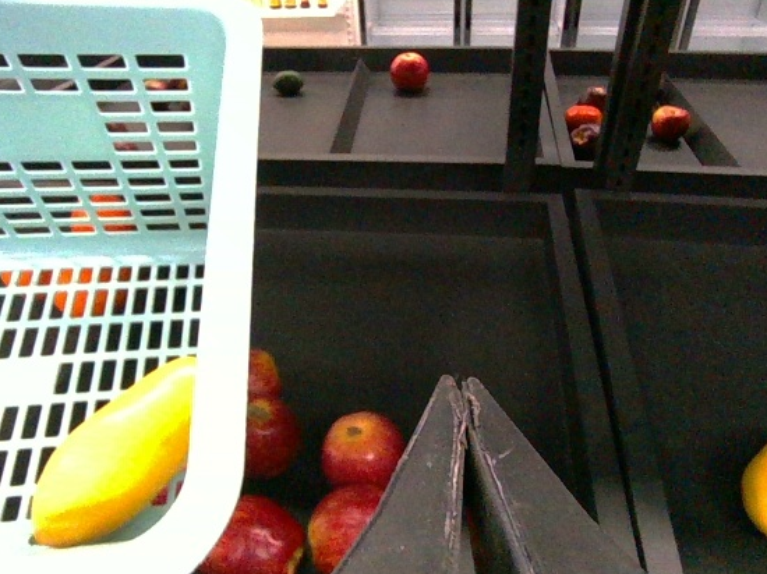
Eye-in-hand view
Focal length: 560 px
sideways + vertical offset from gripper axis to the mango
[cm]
Left: 16.4 centimeters, down: 15.6 centimeters
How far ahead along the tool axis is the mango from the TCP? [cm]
About 12.4 centimeters
